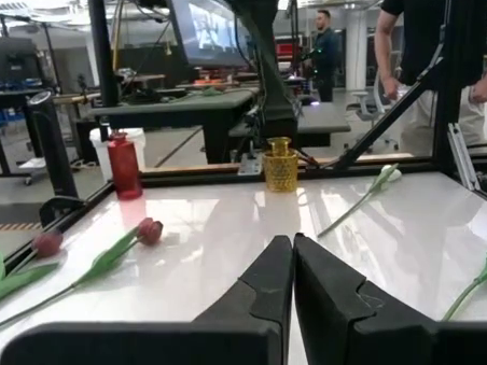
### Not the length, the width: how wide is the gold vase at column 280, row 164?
To fit around the gold vase at column 280, row 164, the fingers should spread 59 millimetres.

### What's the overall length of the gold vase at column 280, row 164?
The longest measurement of the gold vase at column 280, row 164 is around 95 millimetres.

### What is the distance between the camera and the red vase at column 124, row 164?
From the lens, the red vase at column 124, row 164 is about 685 millimetres away.

